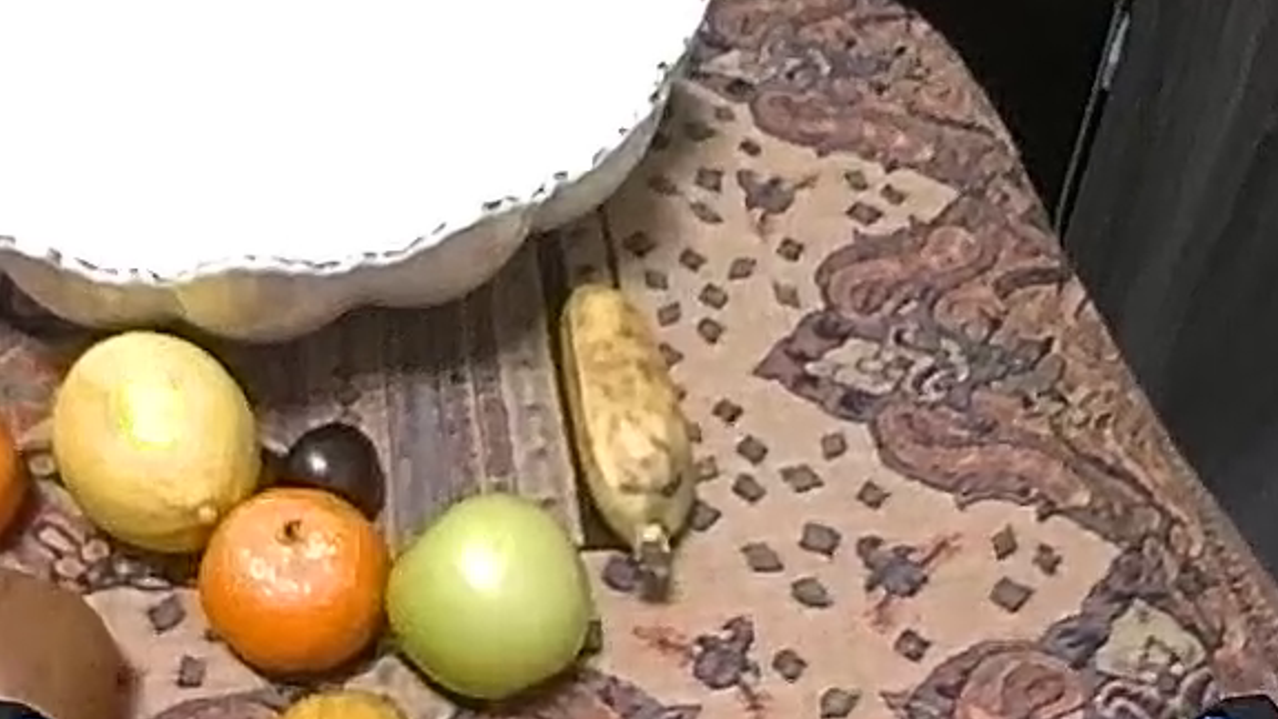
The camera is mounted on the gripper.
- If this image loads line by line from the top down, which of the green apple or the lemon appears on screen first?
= the lemon
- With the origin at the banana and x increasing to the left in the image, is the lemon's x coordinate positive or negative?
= positive
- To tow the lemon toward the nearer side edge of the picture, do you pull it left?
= yes
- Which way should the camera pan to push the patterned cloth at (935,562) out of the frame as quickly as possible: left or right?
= left
